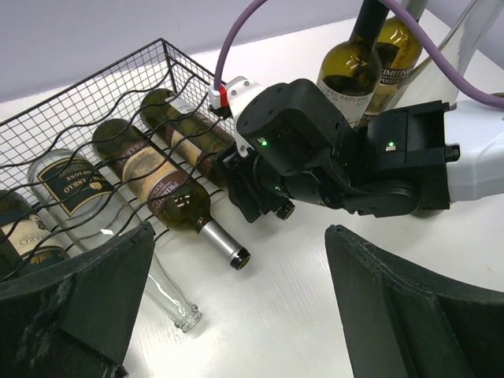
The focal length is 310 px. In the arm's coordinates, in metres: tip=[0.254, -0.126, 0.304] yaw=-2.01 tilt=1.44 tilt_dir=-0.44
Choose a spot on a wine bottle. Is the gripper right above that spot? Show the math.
Wine bottle: at (398, 47)
Spot straight below the gripper: (237, 329)
Gap right in the picture ≈ 0.194 m
Gap up in the picture ≈ 0.303 m
Picture right, in the arm's axes = (cos(yaw), sin(yaw)) = (cos(-2.01), sin(-2.01)) = (-0.425, -0.905)
Picture up, in the arm's axes = (-sin(yaw), cos(yaw)) = (0.905, -0.425)
Move = gap right · picture right + gap up · picture up = 0.194 · (-0.425, -0.905) + 0.303 · (0.905, -0.425) = (0.192, -0.304) m
Target = tip + move = (0.254, -0.126) + (0.192, -0.304) = (0.446, -0.430) m
Length of the move = √(0.192² + (-0.304)²) = 0.360 m
Lined up (within 0.02 m)? 0.360 ≥ 0.02, so no
